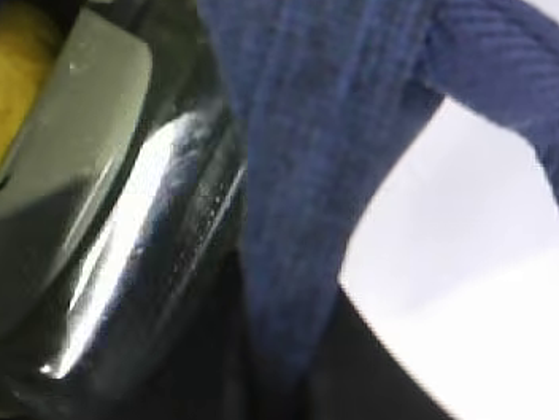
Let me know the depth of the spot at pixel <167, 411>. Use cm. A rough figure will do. 8 centimeters
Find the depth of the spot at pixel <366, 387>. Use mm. 84 millimeters
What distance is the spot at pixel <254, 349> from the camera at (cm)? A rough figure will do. 9 centimeters
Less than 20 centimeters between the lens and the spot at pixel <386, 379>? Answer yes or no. yes
